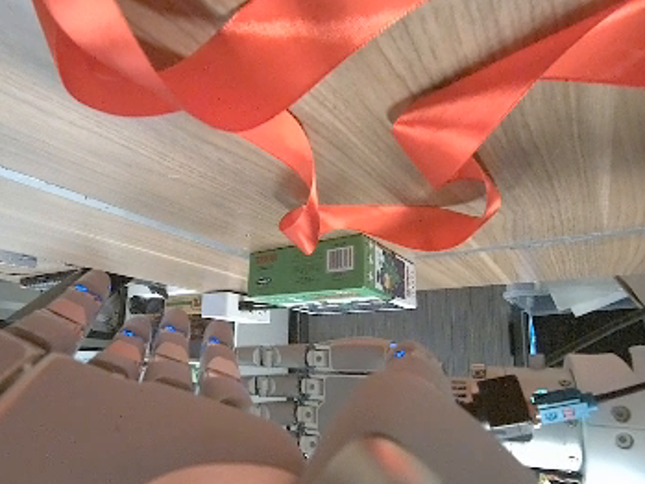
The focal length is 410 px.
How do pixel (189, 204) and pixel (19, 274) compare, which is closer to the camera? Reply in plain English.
In the comparison between pixel (189, 204) and pixel (19, 274), the closer to the camera is pixel (189, 204).
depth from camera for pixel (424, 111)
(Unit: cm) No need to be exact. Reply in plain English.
In camera coordinates, pixel (424, 111) has a depth of 22 centimetres.
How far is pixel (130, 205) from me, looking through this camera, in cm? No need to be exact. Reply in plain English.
Along the camera's viewing axis, pixel (130, 205) is 35 centimetres out.
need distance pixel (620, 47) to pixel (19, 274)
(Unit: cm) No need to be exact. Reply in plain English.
Pixel (19, 274) lies at a distance from pixel (620, 47) of about 122 centimetres.
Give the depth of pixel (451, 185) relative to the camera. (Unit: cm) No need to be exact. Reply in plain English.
From where the picture was taken, pixel (451, 185) is about 33 centimetres away.
